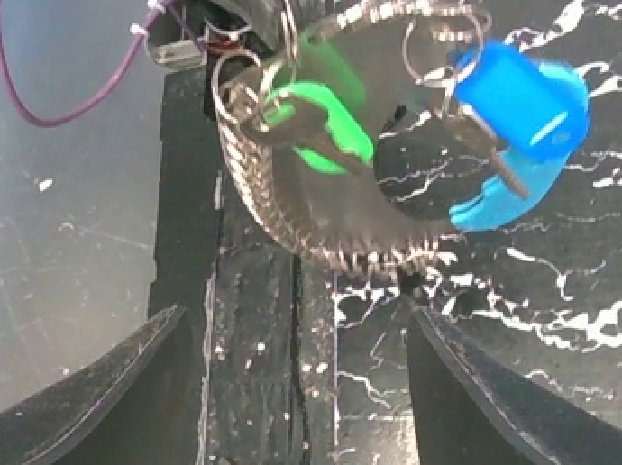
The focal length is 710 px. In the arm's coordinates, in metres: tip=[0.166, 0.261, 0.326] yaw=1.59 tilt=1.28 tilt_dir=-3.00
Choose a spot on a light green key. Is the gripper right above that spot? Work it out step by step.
Light green key: pixel (314, 121)
Going straight down, the gripper lands at: (491, 456)
Gap right in the image ≈ -0.009 m
Gap up in the image ≈ 0.070 m
Image right, in the arm's axes = (cos(yaw), sin(yaw)) = (cos(1.59), sin(1.59)) = (-0.019, 1.000)
Image up, in the arm's axes = (-sin(yaw), cos(yaw)) = (-1.000, -0.019)
Move = gap right × image right + gap up × image up = -0.009 × (-0.019, 1.000) + 0.070 × (-1.000, -0.019) = (-0.070, -0.010) m
Goal = tip + move = (0.166, 0.261) + (-0.070, -0.010) = (0.096, 0.251) m
Length of the move = √((-0.070)² + (-0.010)²) = 0.071 m
Lined up (within 0.02 m)? 0.071 ≥ 0.02, so no
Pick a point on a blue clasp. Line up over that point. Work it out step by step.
Blue clasp: pixel (518, 127)
Going straight down, the gripper lands at: (491, 456)
Gap right in the image ≈ 0.047 m
Gap up in the image ≈ 0.070 m
Image right, in the arm's axes = (cos(yaw), sin(yaw)) = (cos(1.59), sin(1.59)) = (-0.019, 1.000)
Image up, in the arm's axes = (-sin(yaw), cos(yaw)) = (-1.000, -0.019)
Move = gap right × image right + gap up × image up = 0.047 × (-0.019, 1.000) + 0.070 × (-1.000, -0.019) = (-0.071, 0.046) m
Goal = tip + move = (0.166, 0.261) + (-0.071, 0.046) = (0.095, 0.307) m
Length of the move = √((-0.071)² + 0.046²) = 0.085 m
Lined up before moving (within 0.02 m)? 0.085 ≥ 0.02, so no
